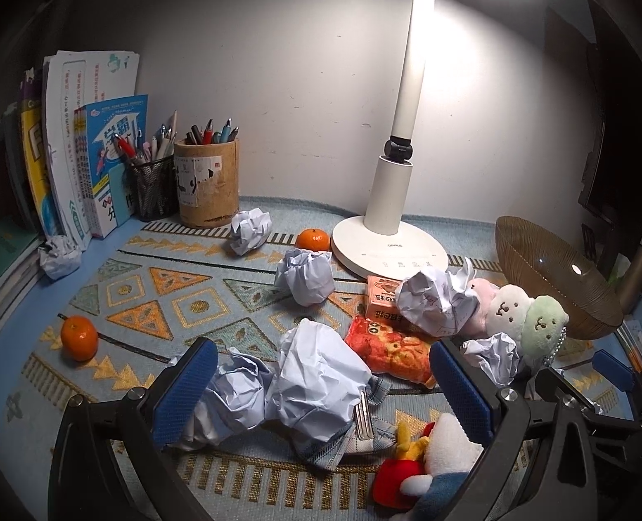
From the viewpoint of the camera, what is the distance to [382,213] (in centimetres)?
32.8

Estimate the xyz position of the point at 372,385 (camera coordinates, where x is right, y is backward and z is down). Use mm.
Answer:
(36, -161, 88)

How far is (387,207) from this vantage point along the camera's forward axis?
32.3 cm

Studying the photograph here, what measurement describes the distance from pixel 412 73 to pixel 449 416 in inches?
13.43

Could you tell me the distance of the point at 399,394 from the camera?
0.168 meters

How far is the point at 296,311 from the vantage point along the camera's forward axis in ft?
0.760

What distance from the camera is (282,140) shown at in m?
0.357

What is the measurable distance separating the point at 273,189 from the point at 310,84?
18.2 cm

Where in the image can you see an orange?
(78,337)

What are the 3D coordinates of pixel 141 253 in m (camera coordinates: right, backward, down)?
(-0.237, -0.275, -0.011)

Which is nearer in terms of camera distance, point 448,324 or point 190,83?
point 448,324

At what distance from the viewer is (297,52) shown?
278 millimetres

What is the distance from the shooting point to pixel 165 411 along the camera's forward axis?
0.195 ft

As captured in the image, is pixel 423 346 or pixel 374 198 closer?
pixel 423 346

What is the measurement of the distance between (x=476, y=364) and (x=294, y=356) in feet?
0.462

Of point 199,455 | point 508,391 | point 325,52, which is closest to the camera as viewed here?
point 508,391

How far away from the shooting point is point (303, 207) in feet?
1.360

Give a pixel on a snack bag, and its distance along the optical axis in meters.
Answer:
[387,350], 0.179 meters

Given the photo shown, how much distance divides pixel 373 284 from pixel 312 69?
1.028 ft
